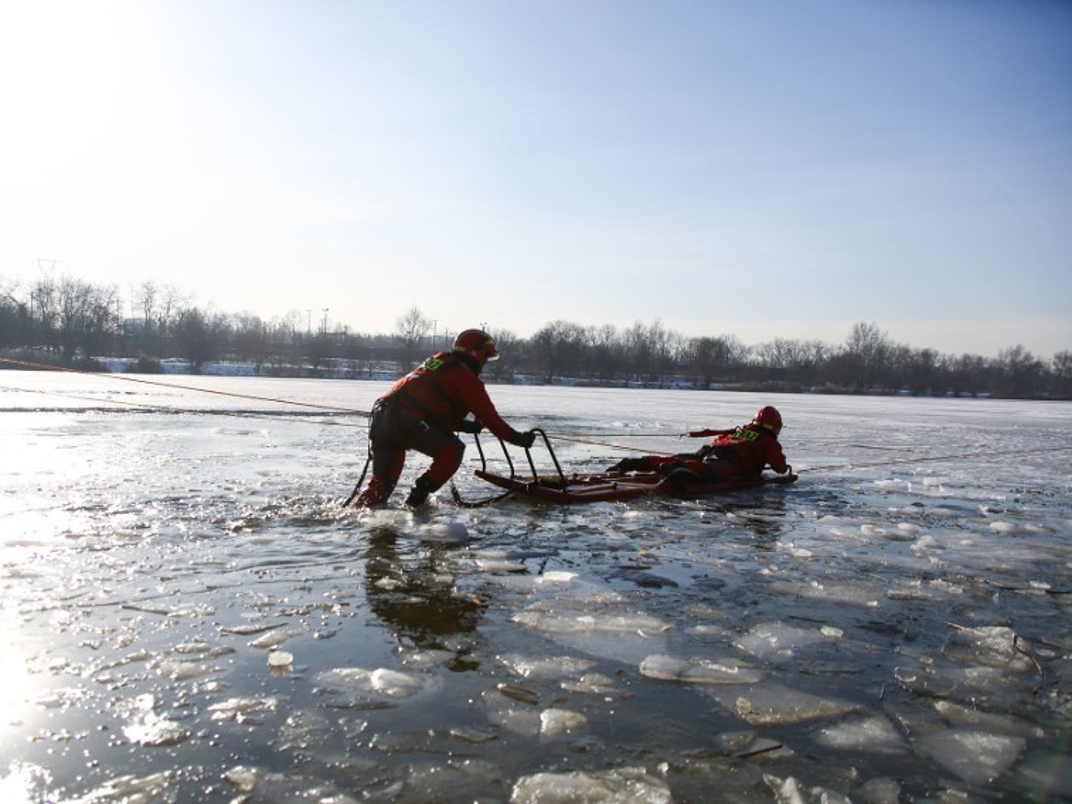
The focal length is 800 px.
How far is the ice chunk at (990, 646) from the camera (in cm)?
343.4
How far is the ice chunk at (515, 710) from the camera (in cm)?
264.8
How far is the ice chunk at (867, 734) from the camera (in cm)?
255.3
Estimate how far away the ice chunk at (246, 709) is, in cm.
261.7
